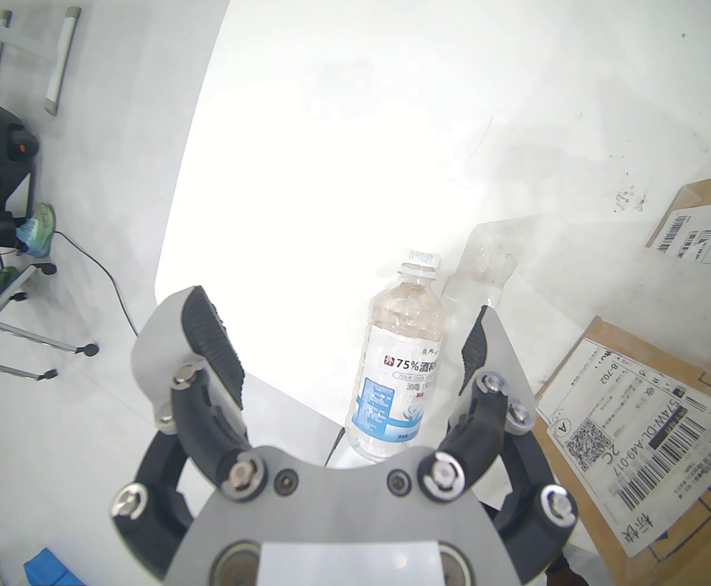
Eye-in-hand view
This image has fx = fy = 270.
Point (560,461) nearer to the lens than point (416,152)?
yep
From the camera, how far is point (234,152)? Report lengths in meters. Round it.
0.27
Looking at this photo, what's the depth of point (525,309)? Report lengths in meters. Round it.
0.23
From the viewpoint of this shot, is point (83,316) under 3 m away?
yep
